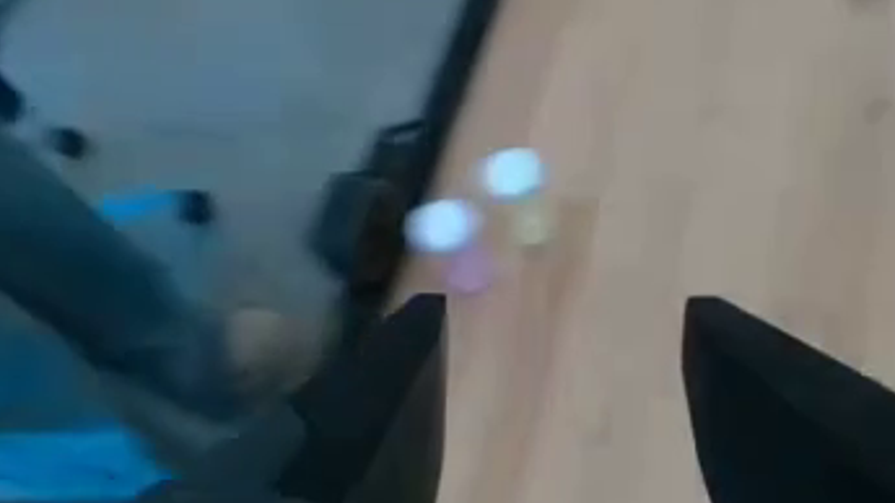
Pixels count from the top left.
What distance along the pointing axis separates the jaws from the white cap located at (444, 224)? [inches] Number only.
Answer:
11.1
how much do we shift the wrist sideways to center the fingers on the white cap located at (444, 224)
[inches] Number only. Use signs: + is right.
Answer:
-1.3
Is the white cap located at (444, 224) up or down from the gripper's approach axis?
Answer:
down
